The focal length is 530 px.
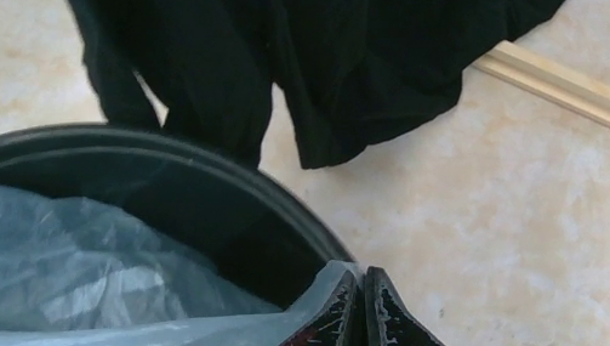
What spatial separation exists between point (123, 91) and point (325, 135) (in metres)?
0.22

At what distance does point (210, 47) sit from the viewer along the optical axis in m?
0.20

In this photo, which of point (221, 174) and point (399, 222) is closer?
point (221, 174)

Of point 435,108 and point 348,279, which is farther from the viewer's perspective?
point 435,108

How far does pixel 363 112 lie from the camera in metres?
0.41

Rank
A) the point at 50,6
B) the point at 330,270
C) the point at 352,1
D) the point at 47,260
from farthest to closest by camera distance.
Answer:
the point at 50,6 > the point at 352,1 > the point at 47,260 > the point at 330,270

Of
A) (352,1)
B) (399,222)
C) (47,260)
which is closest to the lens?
(47,260)

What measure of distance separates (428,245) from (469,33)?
0.622 ft

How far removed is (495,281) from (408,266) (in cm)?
7.5

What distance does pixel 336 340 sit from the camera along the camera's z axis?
90 millimetres

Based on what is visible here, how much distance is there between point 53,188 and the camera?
0.763 ft

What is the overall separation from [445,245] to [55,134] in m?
0.32

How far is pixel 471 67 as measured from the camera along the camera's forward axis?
49.6 cm

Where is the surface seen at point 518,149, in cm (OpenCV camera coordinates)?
(19.5, -2.1, 45.9)

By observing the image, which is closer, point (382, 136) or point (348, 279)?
point (348, 279)

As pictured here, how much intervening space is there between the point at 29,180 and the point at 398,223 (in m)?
0.30

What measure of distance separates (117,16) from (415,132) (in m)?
0.34

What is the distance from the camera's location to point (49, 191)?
0.766 ft

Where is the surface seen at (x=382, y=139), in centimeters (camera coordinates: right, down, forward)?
(7.1, -3.0, 46.8)

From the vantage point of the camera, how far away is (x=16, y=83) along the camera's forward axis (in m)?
0.56

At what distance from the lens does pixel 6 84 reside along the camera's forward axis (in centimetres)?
56.6

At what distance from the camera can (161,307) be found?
0.23m

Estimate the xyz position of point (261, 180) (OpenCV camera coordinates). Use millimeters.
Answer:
(-15, 3, 194)
